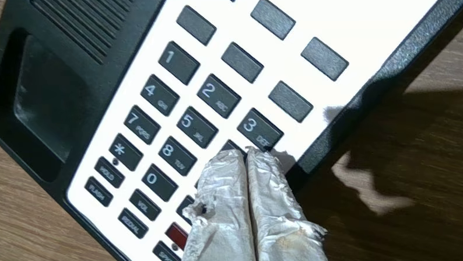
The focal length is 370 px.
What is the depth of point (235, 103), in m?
0.133
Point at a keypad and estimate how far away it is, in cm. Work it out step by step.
Pixel: (195, 125)
Edges: (182, 115), (211, 139)
Span in the image = √((211 - 182)² + (139 - 115)²) = 38 px
Physical span ≈ 1.4 cm
Depth = focal length × physical span / span in the image = 370 × 1.4 / 38 = 13.6 cm
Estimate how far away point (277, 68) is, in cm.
12.5
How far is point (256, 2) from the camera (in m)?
0.122
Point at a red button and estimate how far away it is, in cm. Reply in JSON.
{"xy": [177, 235], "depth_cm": 15.5}
